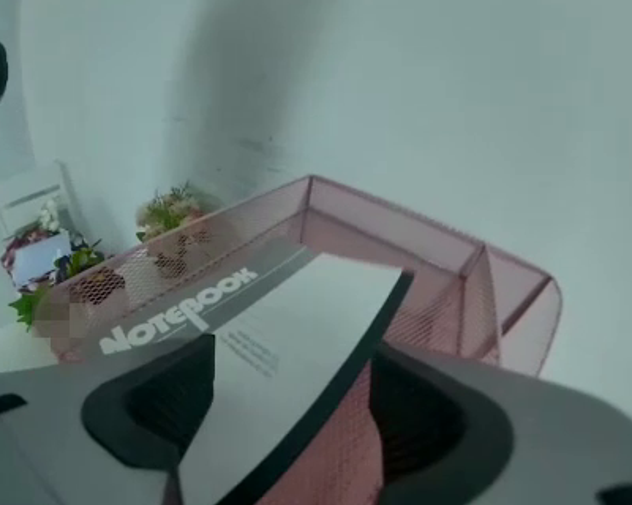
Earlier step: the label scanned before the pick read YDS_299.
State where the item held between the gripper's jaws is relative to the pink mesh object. The notebook is above the pink mesh organizer, partly over its open compartment.
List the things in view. Notebook, pink mesh organizer, flowers, gripper jaws, white wall
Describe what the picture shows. A gripper with dark pads holds a gray and white notebook over a pink mesh organizer, with flowers and a pale wall behind it.
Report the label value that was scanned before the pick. The scanned label value was YDS_299.
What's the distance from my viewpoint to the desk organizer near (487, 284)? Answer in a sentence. The camera sees the desk organizer near (487, 284) at a depth of 19.6 centimetres.
